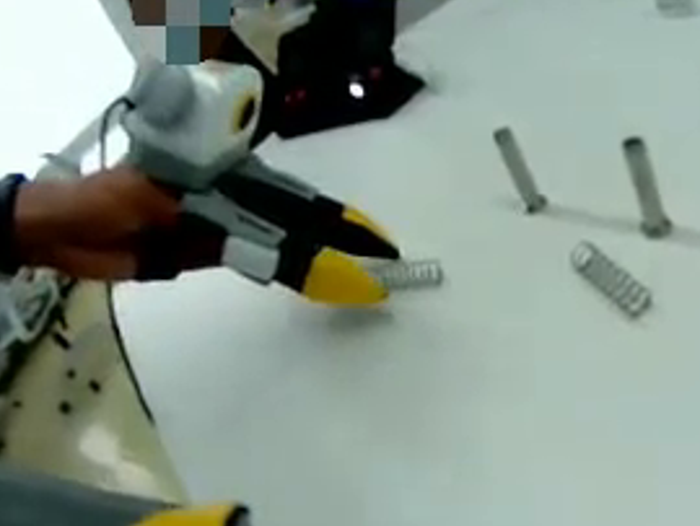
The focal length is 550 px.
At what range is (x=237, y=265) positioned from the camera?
31.4 cm

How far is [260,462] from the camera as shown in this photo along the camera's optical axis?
304 millimetres

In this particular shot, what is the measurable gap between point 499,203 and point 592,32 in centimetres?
28.0

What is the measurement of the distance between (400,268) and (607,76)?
0.25 m

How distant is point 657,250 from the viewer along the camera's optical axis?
24.2 cm

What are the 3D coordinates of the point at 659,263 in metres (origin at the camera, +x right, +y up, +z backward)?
(0.151, 0.000, -0.237)

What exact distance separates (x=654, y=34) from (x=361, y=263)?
1.132ft

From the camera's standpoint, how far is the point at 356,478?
25.6 centimetres

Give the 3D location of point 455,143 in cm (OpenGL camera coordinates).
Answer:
(8.6, 10.1, -44.8)

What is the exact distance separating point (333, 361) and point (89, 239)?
169 mm

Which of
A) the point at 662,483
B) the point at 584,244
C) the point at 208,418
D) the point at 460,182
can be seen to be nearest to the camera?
the point at 662,483

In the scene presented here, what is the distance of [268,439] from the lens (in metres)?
0.32

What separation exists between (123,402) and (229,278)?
206.0 cm

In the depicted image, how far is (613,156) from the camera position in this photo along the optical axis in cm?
31.8

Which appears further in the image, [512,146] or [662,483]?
[512,146]

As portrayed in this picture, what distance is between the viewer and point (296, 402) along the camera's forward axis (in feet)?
1.06

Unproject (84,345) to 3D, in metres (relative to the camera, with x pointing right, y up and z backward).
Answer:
(-1.676, -0.481, -3.042)

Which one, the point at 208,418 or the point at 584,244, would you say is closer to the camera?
the point at 584,244

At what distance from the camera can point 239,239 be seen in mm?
306

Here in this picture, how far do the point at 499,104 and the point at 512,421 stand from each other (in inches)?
12.76

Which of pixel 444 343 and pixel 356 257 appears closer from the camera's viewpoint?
pixel 444 343

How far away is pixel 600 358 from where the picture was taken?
22.1 centimetres

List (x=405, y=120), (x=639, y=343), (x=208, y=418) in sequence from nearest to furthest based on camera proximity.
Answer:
1. (x=639, y=343)
2. (x=208, y=418)
3. (x=405, y=120)
